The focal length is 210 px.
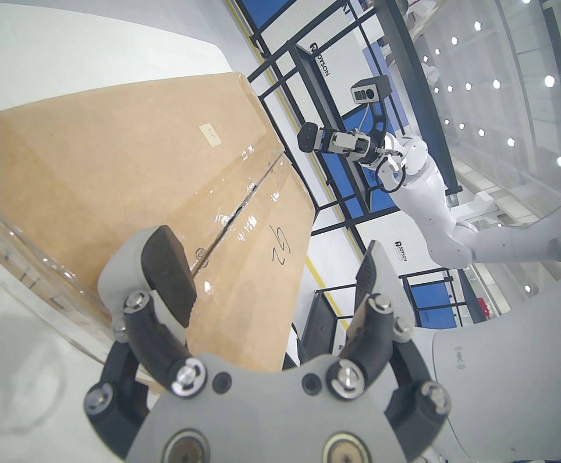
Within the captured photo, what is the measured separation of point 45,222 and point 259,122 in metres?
0.259

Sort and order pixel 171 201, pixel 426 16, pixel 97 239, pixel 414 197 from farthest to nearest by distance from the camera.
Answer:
pixel 426 16 > pixel 414 197 > pixel 171 201 > pixel 97 239

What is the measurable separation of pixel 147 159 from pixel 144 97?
0.051m

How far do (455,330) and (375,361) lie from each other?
0.468m

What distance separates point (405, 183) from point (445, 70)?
648.1 centimetres

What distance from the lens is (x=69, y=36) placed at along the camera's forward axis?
250mm

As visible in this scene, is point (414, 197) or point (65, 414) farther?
point (414, 197)

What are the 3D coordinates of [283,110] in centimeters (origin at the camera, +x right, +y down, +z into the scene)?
(19.3, -152.7, 253.1)

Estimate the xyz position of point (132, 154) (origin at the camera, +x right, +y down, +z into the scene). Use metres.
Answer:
(-0.081, -0.048, 0.122)

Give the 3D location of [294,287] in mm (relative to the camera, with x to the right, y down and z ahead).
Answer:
(31, 60, 240)

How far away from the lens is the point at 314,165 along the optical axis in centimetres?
290.3

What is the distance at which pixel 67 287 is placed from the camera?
8.5 cm

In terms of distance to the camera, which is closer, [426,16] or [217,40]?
[217,40]

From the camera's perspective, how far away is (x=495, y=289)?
3.296 metres

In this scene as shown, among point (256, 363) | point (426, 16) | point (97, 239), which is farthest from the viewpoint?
point (426, 16)

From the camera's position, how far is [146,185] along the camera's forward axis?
12.5 cm

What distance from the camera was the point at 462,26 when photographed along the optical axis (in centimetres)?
370.1

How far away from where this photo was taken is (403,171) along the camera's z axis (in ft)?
1.359

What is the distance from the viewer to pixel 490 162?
182.35 inches

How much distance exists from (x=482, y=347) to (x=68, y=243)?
51.6 cm

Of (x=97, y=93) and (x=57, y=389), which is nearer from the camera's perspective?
(x=97, y=93)

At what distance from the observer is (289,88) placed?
2.591m

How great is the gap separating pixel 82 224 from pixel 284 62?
3128 mm
